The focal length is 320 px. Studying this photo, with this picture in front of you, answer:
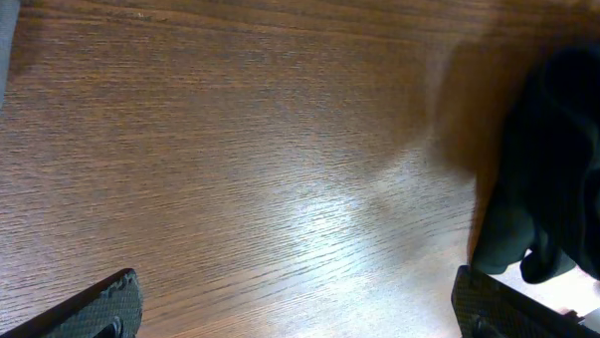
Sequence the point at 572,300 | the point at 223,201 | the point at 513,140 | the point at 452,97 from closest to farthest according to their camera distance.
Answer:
the point at 223,201
the point at 452,97
the point at 513,140
the point at 572,300

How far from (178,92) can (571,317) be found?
866 mm

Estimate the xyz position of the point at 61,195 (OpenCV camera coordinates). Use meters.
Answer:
(-0.102, 0.011, 0.136)

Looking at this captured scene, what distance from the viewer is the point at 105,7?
4.53 inches

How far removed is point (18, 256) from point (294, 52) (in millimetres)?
153

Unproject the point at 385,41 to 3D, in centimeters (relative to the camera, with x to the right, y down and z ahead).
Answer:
(4.6, -6.8, 17.3)

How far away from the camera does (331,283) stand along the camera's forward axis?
9.73 inches

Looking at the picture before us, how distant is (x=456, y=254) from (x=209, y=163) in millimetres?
266

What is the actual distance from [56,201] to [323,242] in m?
0.152

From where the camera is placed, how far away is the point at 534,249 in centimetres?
28.5

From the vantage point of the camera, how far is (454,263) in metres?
0.323

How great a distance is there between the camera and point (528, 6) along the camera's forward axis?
20.9 centimetres

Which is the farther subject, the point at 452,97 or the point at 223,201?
the point at 452,97

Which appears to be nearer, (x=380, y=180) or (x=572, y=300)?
(x=380, y=180)

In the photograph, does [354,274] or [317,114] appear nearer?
[317,114]

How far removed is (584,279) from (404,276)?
0.509 m

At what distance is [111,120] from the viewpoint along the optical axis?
132 mm

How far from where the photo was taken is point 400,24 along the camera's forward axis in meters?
0.172

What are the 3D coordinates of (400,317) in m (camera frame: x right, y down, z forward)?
(0.101, 0.150, 0.324)

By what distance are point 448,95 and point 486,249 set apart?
18.2 cm

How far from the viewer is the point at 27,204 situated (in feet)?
0.432

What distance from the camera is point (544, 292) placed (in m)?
0.503

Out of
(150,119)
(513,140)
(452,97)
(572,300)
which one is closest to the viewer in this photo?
(150,119)
